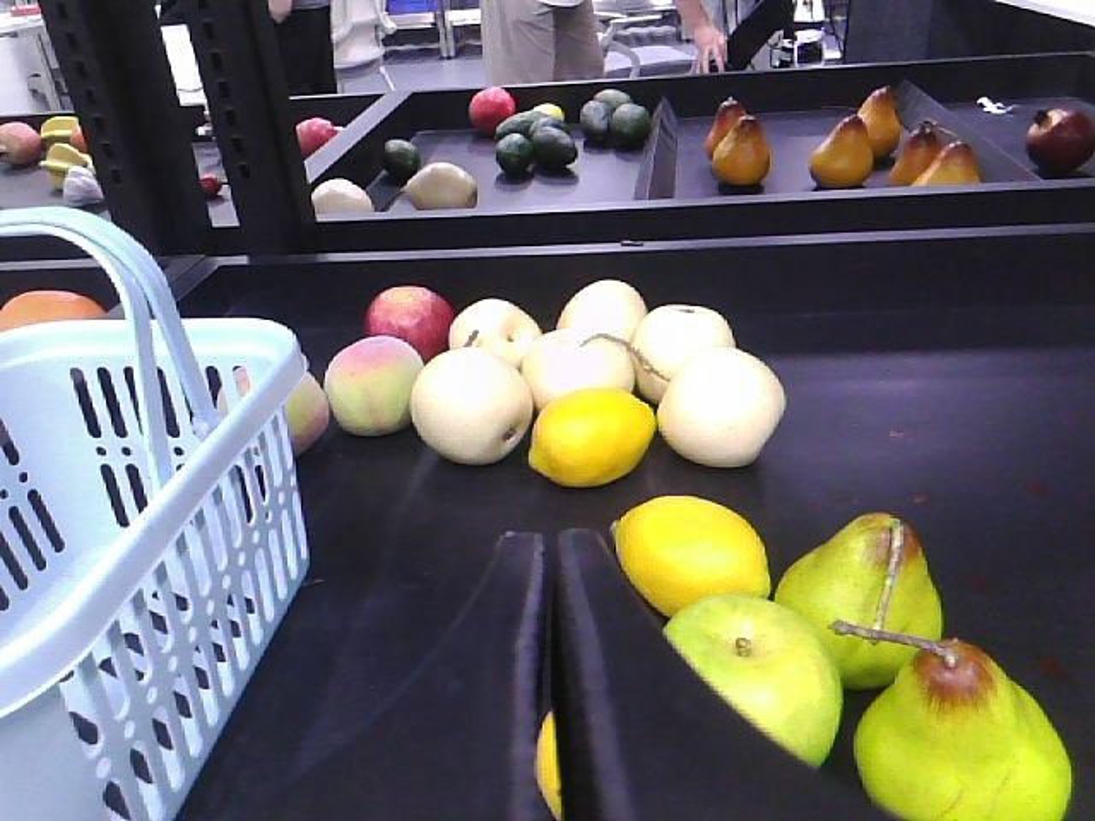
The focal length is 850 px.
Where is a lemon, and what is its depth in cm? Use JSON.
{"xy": [594, 431], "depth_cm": 54.8}
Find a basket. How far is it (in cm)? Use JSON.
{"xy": [154, 548], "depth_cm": 32.2}
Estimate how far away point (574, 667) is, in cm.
9.1
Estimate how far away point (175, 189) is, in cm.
87.4
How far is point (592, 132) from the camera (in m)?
1.40
